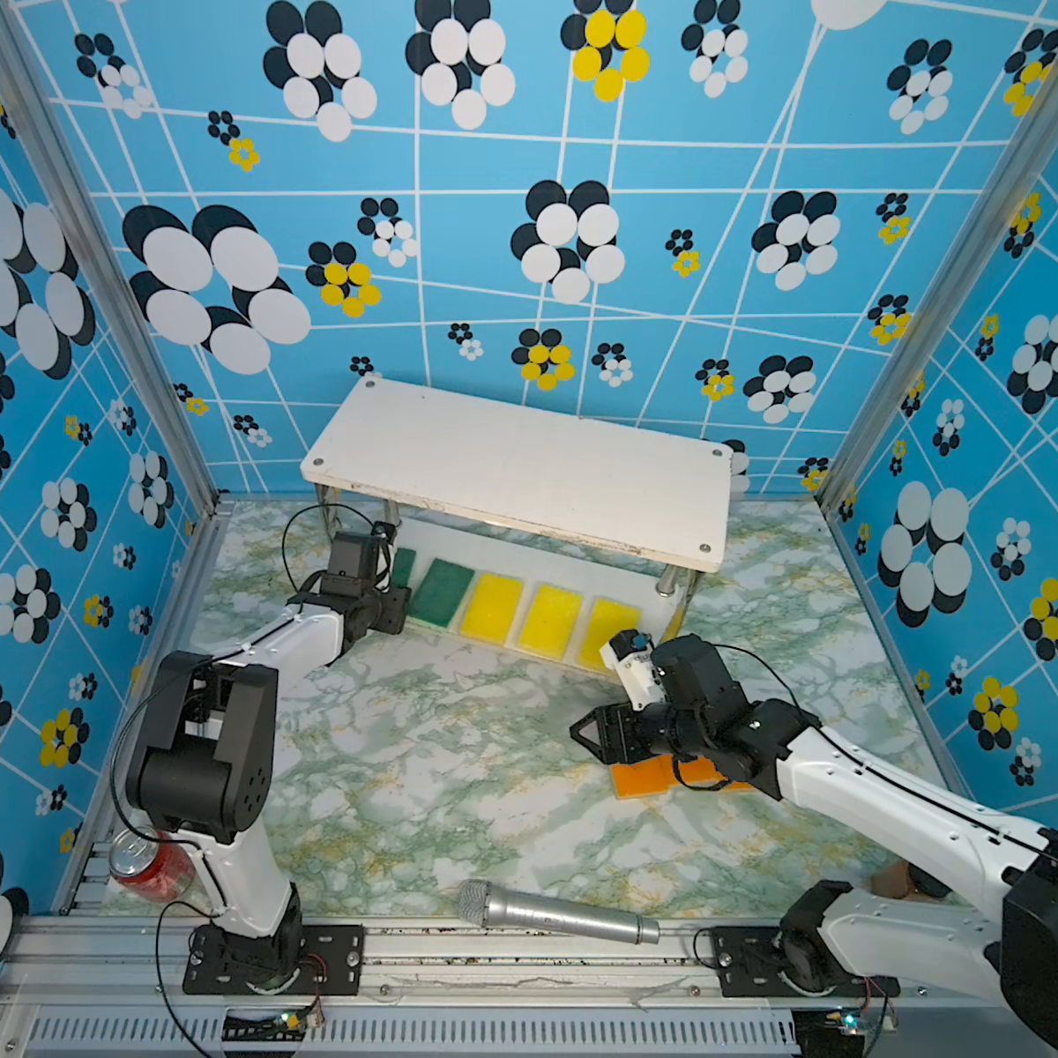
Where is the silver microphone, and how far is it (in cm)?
(487, 903), 75.5 cm
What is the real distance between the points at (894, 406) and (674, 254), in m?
0.466
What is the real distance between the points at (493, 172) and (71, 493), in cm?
70.5
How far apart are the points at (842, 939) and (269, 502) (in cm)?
107.1
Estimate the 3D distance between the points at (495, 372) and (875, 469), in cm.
68.3
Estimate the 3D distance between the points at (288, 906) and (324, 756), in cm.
26.0
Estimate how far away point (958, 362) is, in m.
0.938
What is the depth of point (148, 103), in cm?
77.9
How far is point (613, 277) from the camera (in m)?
0.947
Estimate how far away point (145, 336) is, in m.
0.993
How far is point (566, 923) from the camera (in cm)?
75.0
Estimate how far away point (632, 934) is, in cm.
74.9
